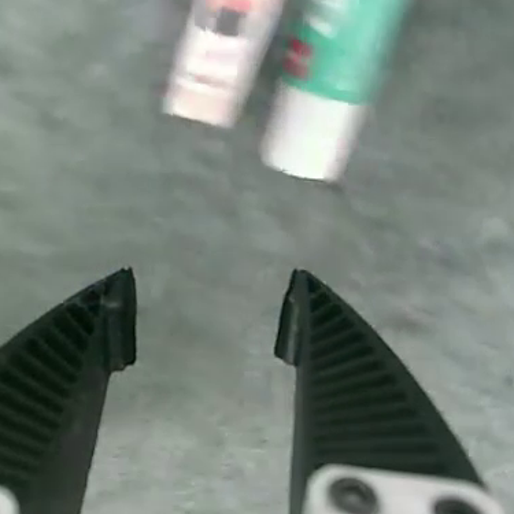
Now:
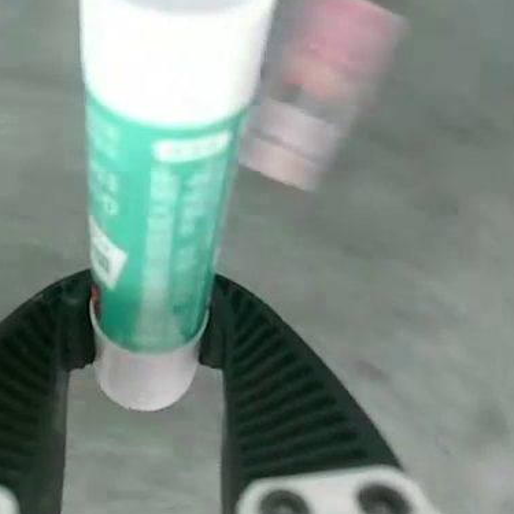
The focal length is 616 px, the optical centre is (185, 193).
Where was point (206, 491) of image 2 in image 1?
[243, 471]
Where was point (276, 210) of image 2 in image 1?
[247, 163]
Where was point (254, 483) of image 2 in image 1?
on the gripper
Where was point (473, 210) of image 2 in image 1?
[500, 120]
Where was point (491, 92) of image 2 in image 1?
out of view
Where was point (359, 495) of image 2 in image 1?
on the gripper
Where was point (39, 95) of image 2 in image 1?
out of view
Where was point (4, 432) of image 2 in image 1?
on the gripper
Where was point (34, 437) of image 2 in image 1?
on the gripper
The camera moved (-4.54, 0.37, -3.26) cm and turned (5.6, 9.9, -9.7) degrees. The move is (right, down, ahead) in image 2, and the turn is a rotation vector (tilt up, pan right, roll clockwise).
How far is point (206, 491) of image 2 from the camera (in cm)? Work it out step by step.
Same point in image 1: (243, 471)
Lens distortion: small
Corrected for the turn = (243, 471) rotated by (-5.6, -9.9, 9.7) degrees = (81, 546)
Parallax in x = 81 - 206 = -125 px
Pixels from centre = 81 - 185 = -104 px
Depth = (focal length · move right - pixels from centre · move ahead) / parallax = (616 · (-4.54) - (-104) · (-3.26)) / (-125) = (-2796.64 - 339.04) / (-125) = -3135.68 / (-125) = 25.1 cm
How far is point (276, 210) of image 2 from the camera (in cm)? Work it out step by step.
Same point in image 1: (247, 163)
Lens distortion: small
Corrected for the turn = (247, 163) rotated by (-5.6, -9.9, 9.7) degrees = (140, 225)
Parallax in x = 140 - 276 = -136 px
Pixels from centre = 140 - 185 = -45 px
Depth = (focal length · move right - pixels from centre · move ahead) / parallax = (616 · (-4.54) - (-45) · (-3.26)) / (-136) = (-2796.64 - 146.7) / (-136) = -2943.34 / (-136) = 21.6 cm
